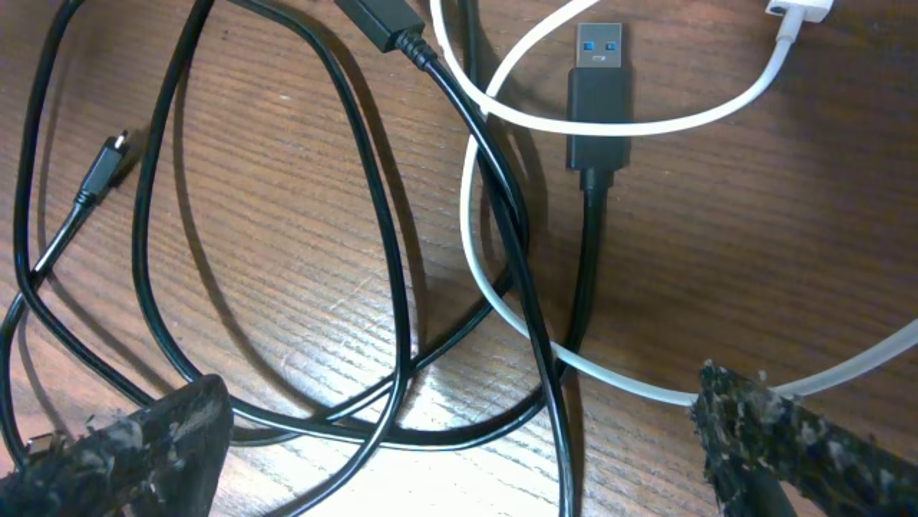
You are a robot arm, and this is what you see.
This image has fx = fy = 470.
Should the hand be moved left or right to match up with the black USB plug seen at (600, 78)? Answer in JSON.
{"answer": "right"}
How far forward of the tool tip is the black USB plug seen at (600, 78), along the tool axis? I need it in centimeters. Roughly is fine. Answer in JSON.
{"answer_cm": 6}
